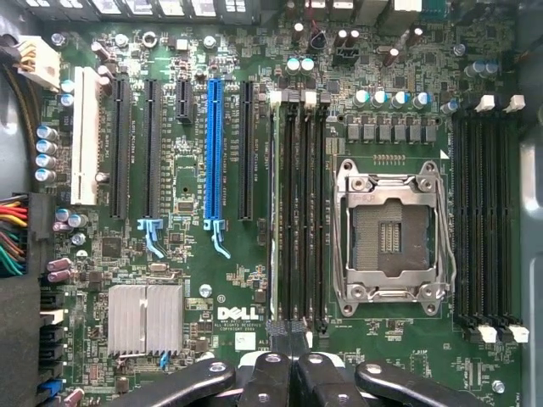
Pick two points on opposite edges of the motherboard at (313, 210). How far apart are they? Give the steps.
Physical span ≈ 30.4 cm
Opposite edges: (57, 210), (517, 210)
Span in pixels = 517 - 57 = 460 px
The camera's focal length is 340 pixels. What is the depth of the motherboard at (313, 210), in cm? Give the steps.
Depth = focal length · physical span / span in pixels = 340 · 30.4 / 460 = 22.5 cm
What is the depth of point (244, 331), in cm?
21.8
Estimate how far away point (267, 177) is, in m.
0.222
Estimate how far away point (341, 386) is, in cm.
8.0
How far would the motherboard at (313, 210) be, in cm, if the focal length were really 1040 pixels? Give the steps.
Depth = focal length · physical span / span in pixels = 1040 · 30.4 / 460 = 68.7 cm
